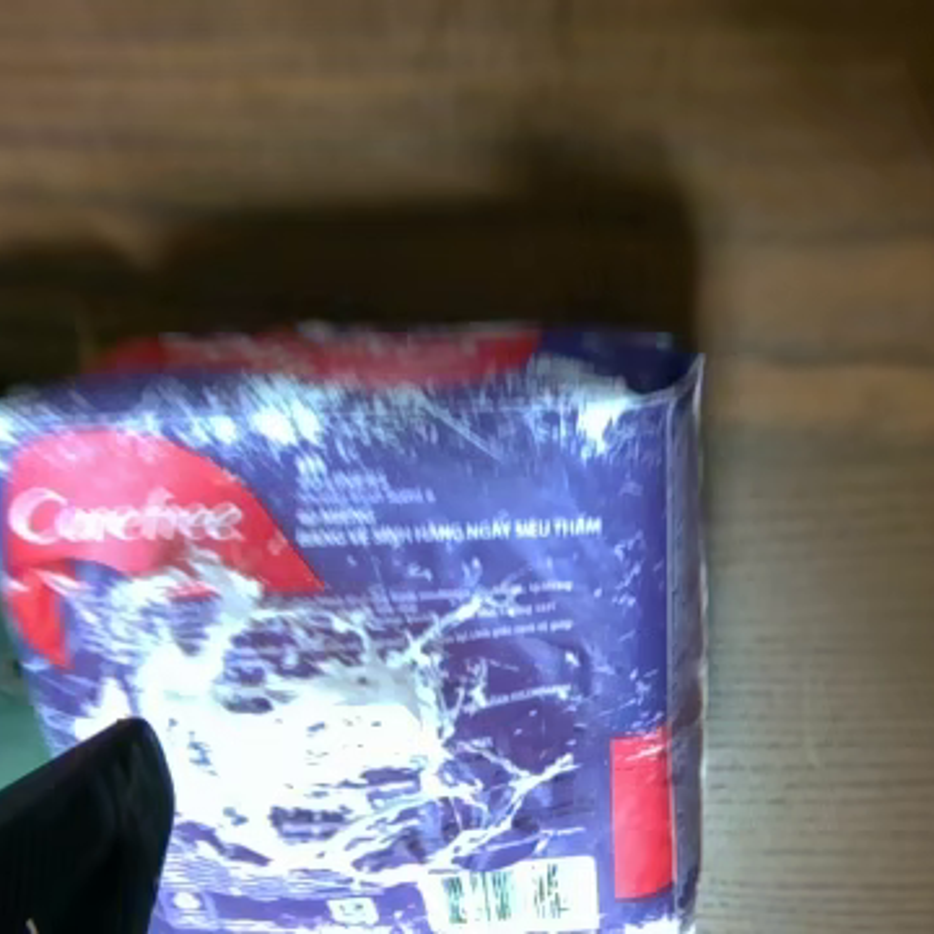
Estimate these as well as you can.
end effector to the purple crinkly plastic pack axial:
4.6 cm.
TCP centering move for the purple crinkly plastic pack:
3.5 cm to the left and 0.5 cm up.
